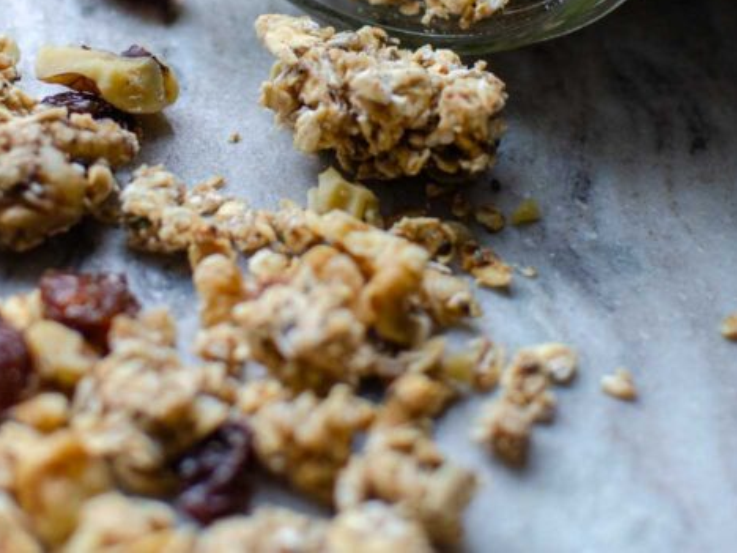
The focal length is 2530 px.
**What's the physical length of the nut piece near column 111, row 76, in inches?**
Somewhere around 0.7 in.

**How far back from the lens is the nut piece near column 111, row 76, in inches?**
Close to 11.6 in.

